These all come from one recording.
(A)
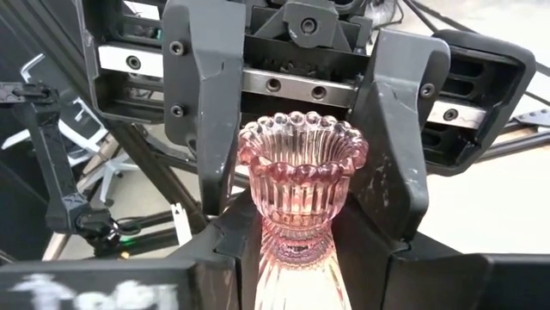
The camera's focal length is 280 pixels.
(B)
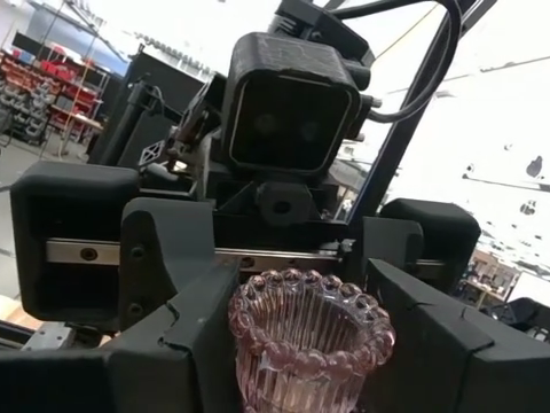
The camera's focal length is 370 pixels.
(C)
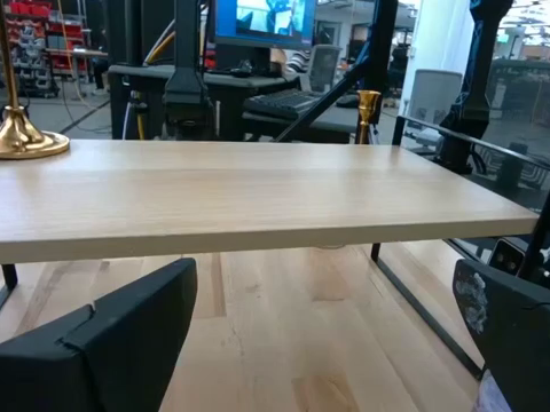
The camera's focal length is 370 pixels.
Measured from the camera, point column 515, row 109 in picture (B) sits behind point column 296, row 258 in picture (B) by 336.1 cm.
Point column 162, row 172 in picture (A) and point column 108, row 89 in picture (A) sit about 38.8 cm from each other.
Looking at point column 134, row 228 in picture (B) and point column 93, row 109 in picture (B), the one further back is point column 93, row 109 in picture (B).
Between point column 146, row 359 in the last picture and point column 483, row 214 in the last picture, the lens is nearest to point column 146, row 359 in the last picture.
